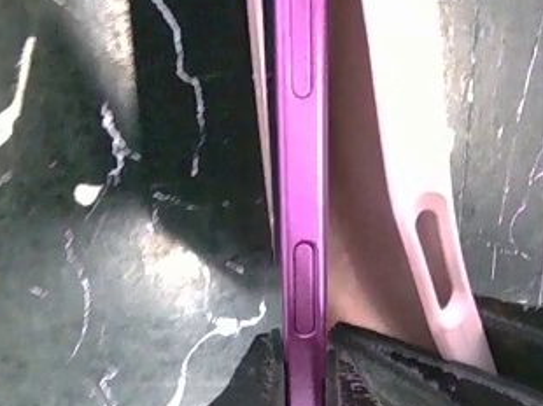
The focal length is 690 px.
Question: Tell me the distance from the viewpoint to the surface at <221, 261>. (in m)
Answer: About 0.197 meters from the camera.

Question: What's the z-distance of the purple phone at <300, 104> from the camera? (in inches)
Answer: Looks like 4.0 inches.

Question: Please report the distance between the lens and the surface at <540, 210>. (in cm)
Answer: 22.9 centimeters from the camera.

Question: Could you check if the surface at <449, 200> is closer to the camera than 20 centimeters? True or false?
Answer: true

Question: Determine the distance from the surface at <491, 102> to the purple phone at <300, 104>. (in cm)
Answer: My estimate is 12.4 centimeters.

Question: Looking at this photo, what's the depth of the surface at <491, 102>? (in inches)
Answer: 8.2 inches or so.

